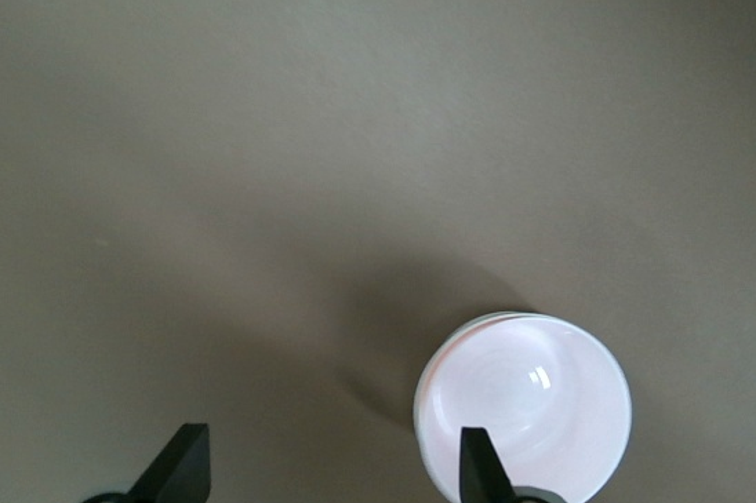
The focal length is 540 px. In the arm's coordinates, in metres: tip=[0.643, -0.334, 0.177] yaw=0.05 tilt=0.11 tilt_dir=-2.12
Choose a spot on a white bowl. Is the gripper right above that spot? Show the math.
White bowl: at (531, 378)
Where the gripper would land: (371, 285)
Offset right in the picture: about 0.104 m
Offset up in the picture: about -0.060 m
Picture right, in the arm's axes = (cos(yaw), sin(yaw)) = (cos(0.05), sin(0.05)) = (0.999, 0.050)
Picture up, in the arm's axes = (-sin(yaw), cos(yaw)) = (-0.050, 0.999)
Move = offset right * picture right + offset up * picture up = 0.104 * (0.999, 0.050) + (-0.060) * (-0.050, 0.999) = (0.107, -0.055) m
Target = tip + move = (0.643, -0.334) + (0.107, -0.055) = (0.750, -0.389) m
Length of the move = sqrt(0.107^2 + (-0.055)^2) = 0.120 m
Lined up (within 0.02 m)? 0.120 >= 0.02, so no
